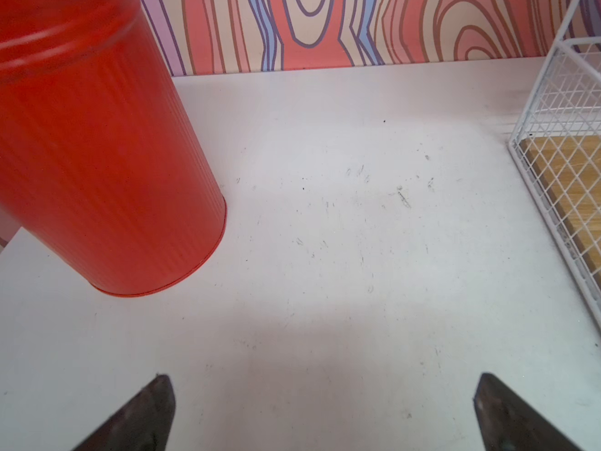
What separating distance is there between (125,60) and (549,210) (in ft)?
0.86

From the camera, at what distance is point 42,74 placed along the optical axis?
11.8cm

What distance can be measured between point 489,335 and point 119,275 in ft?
0.72

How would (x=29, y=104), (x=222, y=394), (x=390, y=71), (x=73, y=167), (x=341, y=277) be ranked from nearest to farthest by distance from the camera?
(x=29, y=104), (x=73, y=167), (x=222, y=394), (x=341, y=277), (x=390, y=71)

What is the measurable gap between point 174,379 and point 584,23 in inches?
21.34

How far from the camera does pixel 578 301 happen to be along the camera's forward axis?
6.62 inches

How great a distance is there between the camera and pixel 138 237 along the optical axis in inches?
7.06

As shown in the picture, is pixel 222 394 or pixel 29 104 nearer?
pixel 29 104

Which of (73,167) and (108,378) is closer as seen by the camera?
(73,167)

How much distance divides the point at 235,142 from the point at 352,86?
146 mm

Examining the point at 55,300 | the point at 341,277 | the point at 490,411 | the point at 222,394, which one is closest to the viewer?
the point at 490,411

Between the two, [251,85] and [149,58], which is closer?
[149,58]

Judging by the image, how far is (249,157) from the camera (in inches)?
11.29

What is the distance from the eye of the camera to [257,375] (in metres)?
0.17

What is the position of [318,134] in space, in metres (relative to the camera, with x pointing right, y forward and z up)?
(0.019, 0.295, 0.082)

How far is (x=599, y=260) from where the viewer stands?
167 mm

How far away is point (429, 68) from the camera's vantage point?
0.34 m

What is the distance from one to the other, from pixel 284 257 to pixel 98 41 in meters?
0.14

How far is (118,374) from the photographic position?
183 mm

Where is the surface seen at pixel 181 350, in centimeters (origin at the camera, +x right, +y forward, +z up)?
(-6.9, 18.7, -6.8)

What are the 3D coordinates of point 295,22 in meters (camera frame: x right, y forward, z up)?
(-0.006, 0.375, 0.235)

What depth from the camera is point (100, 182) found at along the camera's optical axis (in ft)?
0.50

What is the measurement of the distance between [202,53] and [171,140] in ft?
0.99
